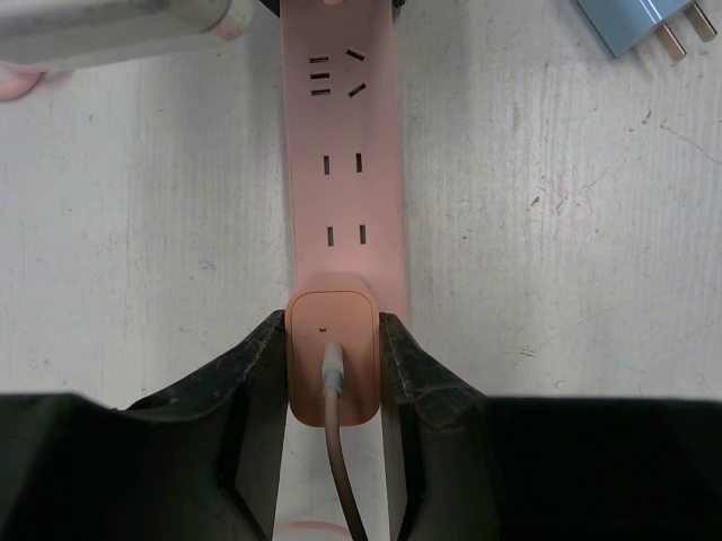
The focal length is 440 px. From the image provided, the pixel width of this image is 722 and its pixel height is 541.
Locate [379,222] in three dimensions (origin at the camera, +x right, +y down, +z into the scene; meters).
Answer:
(0.010, -0.020, 0.169)

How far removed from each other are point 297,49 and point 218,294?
4.43 inches

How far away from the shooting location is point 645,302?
0.618ft

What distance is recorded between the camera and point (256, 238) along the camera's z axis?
0.206 m

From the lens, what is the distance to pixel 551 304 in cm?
19.3

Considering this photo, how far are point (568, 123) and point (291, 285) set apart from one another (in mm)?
141

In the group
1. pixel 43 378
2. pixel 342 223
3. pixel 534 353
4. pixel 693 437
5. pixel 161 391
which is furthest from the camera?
pixel 43 378

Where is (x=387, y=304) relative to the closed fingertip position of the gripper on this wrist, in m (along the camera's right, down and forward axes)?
(0.018, -0.005, 0.018)

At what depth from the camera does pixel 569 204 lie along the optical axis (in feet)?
0.624

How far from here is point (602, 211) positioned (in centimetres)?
18.9

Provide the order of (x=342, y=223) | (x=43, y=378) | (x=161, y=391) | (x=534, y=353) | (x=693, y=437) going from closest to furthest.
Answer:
1. (x=693, y=437)
2. (x=161, y=391)
3. (x=342, y=223)
4. (x=534, y=353)
5. (x=43, y=378)

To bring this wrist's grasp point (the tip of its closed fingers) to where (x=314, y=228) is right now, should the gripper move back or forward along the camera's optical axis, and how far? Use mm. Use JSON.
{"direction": "forward", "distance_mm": 24}

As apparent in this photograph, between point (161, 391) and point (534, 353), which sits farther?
point (534, 353)

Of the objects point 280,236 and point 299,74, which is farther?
point 280,236

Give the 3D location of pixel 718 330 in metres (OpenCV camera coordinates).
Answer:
(0.155, 0.024, 0.186)

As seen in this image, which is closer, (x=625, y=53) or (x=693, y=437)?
(x=693, y=437)

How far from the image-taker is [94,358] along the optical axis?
0.217 metres

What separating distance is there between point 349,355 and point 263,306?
0.275 ft

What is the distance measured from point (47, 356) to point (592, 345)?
0.851 feet

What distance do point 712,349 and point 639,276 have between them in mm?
43

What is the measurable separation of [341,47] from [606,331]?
0.162 meters

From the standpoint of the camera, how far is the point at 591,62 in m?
0.187

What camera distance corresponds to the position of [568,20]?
0.614ft

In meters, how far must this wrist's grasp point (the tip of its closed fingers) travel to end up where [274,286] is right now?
0.065

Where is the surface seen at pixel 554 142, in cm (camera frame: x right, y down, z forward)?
(8.7, -5.7, 19.0)

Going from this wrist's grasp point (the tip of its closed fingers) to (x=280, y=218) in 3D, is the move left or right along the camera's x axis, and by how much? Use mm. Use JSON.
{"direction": "left", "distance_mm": 28}

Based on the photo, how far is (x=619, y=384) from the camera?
0.191 meters
